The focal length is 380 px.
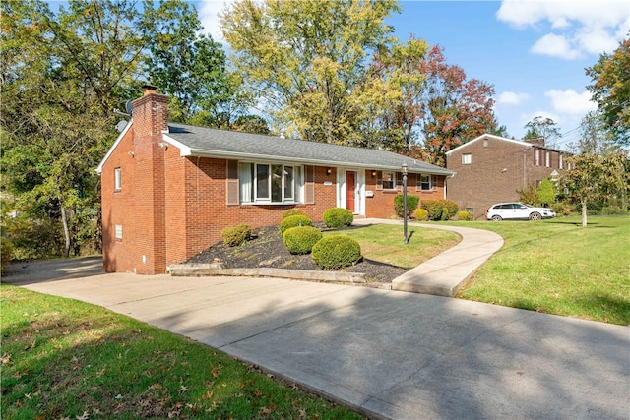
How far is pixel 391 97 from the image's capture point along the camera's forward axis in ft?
96.0

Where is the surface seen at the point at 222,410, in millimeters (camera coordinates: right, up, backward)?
(-738, -1611, -3064)

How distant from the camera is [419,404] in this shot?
123 inches

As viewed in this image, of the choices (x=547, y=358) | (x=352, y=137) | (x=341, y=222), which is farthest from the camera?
(x=352, y=137)

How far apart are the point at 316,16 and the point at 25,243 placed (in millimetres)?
26062

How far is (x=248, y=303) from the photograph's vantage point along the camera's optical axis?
6.76 meters

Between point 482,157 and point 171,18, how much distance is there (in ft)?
90.8

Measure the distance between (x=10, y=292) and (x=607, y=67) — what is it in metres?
41.3

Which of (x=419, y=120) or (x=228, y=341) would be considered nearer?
(x=228, y=341)

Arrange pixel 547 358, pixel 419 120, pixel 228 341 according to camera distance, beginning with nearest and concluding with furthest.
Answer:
pixel 547 358 < pixel 228 341 < pixel 419 120

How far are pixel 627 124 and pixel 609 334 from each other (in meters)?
36.0

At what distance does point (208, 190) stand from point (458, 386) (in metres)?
10.7

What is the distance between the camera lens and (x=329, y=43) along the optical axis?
1252 inches

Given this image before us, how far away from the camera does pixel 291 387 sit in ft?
11.6

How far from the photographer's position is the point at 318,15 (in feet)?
99.7

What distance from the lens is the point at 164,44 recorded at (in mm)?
26656

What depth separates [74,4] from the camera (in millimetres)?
22625

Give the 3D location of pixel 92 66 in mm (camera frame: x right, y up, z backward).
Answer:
(-13917, 8971, -23844)

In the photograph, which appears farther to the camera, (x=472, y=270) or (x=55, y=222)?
(x=55, y=222)

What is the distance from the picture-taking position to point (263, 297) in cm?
716

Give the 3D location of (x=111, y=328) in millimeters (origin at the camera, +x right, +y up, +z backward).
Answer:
(-2775, -1613, -5215)

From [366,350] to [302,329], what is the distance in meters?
1.15

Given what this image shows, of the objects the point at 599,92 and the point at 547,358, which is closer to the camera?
the point at 547,358
